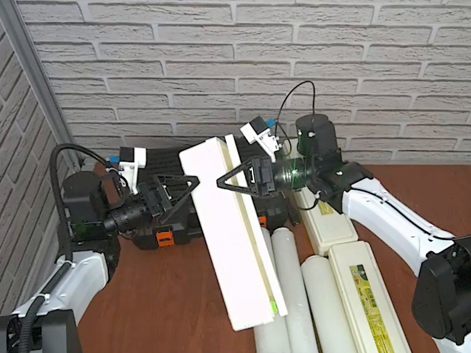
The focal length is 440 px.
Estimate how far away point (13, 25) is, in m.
0.931
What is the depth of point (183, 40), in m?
0.992
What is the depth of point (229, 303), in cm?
76.9
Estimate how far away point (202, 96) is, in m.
1.110
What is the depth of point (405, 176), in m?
1.215
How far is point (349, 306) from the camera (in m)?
0.877
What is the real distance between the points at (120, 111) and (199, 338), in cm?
62.3
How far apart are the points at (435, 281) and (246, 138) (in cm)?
41.3
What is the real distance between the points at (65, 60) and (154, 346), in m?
0.691
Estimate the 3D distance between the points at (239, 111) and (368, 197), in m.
0.584
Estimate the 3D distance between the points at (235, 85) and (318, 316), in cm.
59.0
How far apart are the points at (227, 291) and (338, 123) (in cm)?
62.0
